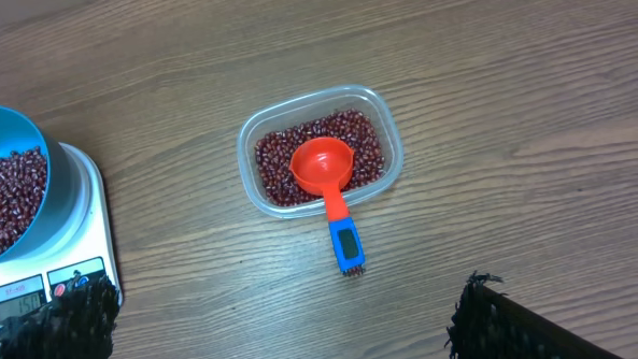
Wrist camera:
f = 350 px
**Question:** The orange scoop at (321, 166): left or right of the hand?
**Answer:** To bring the tool in line with the orange scoop at (321, 166), nudge it right.

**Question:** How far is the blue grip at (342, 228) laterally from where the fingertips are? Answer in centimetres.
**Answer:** Measured sideways from the fingers, the position of the blue grip at (342, 228) is 4.4 cm right.

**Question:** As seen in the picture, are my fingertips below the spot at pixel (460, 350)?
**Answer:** No.

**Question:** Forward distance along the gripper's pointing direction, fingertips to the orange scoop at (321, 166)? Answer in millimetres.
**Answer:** To be level with the orange scoop at (321, 166), the gripper must still advance 280 mm.

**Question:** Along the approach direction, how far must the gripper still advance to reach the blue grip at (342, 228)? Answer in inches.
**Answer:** Moving straight along its axis, the tool tip reaches the level of the blue grip at (342, 228) after 7.3 in.

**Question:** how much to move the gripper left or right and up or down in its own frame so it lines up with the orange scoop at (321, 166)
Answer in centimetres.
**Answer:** The in-plane displacement from the gripper axis to the orange scoop at (321, 166) amounts to 3.1 cm right and 7.9 cm down.

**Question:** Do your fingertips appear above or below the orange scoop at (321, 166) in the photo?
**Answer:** In the photo, the fingertips are below the orange scoop at (321, 166).

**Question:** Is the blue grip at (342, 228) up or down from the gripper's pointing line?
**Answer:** In the tool frame, the vertical direction toward the blue grip at (342, 228) is down.

